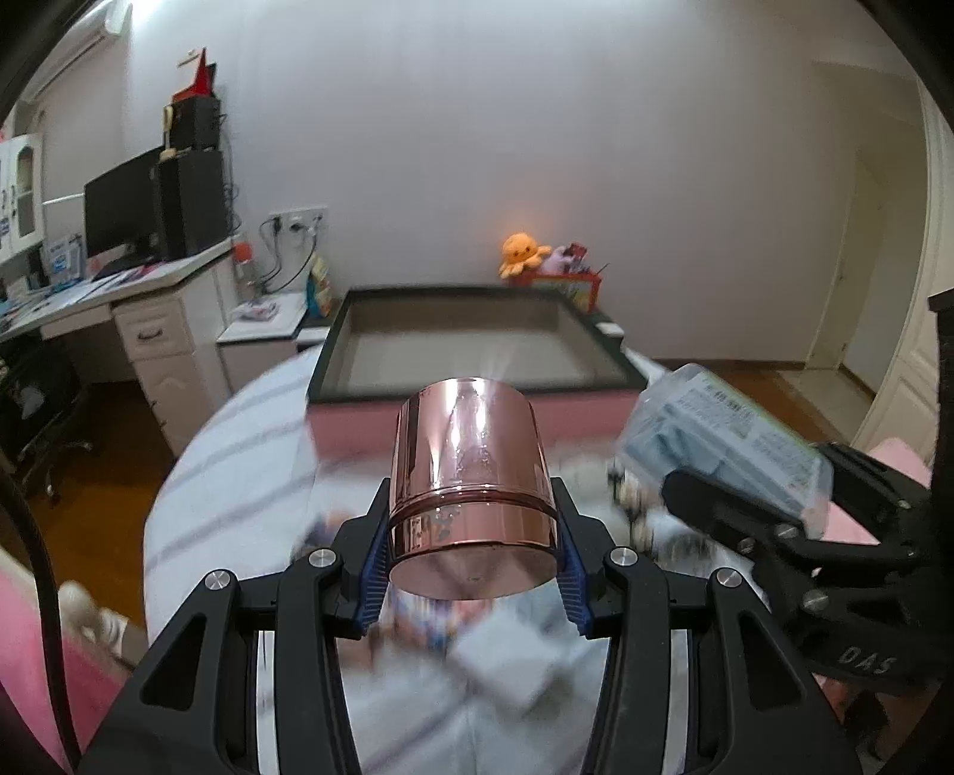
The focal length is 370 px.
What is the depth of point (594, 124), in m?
1.099
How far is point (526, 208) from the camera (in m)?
1.277
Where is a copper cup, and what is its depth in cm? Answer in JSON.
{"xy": [471, 523], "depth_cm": 7.7}
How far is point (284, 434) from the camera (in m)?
0.281
